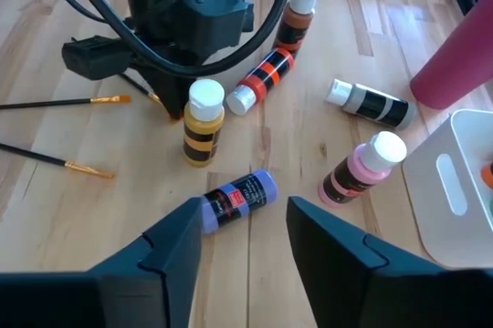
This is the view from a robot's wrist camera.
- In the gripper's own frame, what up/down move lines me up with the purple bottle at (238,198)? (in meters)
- Down 0.066 meters.
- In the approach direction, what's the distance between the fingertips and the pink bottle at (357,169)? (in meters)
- Roughly 0.131 meters.
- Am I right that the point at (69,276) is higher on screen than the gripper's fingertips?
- No.
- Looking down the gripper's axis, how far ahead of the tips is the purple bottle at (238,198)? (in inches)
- Roughly 5.4 inches.
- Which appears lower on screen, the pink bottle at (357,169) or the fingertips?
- The fingertips.
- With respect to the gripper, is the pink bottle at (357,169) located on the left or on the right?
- Right.
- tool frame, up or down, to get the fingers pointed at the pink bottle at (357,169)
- Down.
